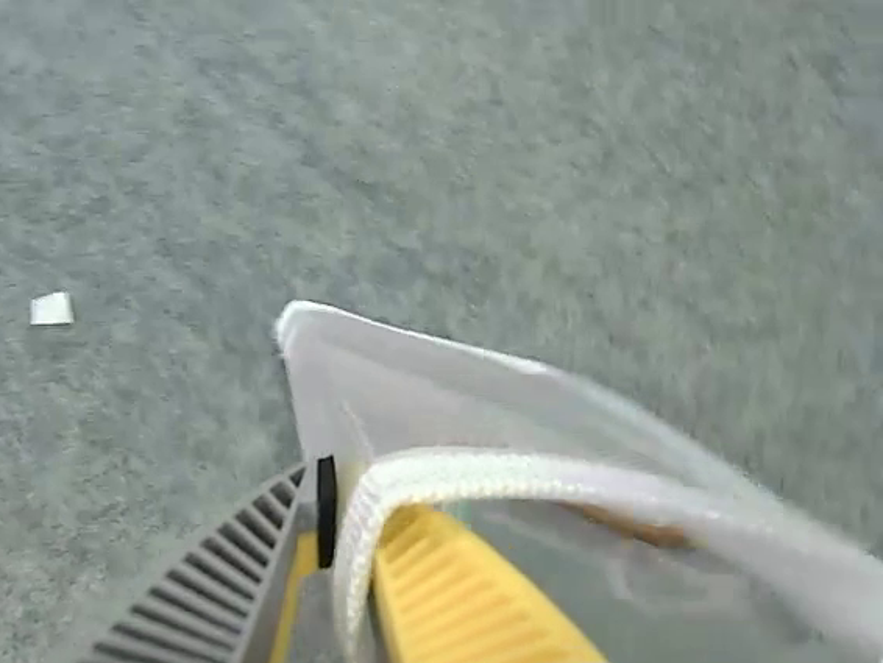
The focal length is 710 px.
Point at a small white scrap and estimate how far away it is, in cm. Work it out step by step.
Position in the image: (52, 309)
Endpoints: (31, 310), (73, 307)
Span in the image = √((73 − 31)² + (310 − 307)²) = 42 px
Actual span ≈ 1.6 cm
Depth = focal length × actual span / span in the image = 710 × 1.6 / 42 = 27.0 cm
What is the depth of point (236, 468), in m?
0.30
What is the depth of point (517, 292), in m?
0.34
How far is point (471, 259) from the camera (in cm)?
33.3
